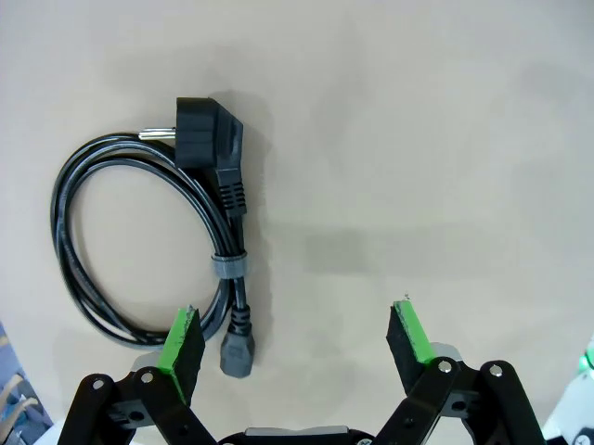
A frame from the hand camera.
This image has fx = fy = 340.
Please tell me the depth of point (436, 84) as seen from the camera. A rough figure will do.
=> 16 centimetres.
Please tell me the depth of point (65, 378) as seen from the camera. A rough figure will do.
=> 27 centimetres.
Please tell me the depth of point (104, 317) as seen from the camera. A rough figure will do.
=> 23 centimetres.
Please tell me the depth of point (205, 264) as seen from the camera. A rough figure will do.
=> 21 centimetres.
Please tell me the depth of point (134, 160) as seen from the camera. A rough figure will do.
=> 18 centimetres.
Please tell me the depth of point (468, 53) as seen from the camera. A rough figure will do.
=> 16 centimetres.
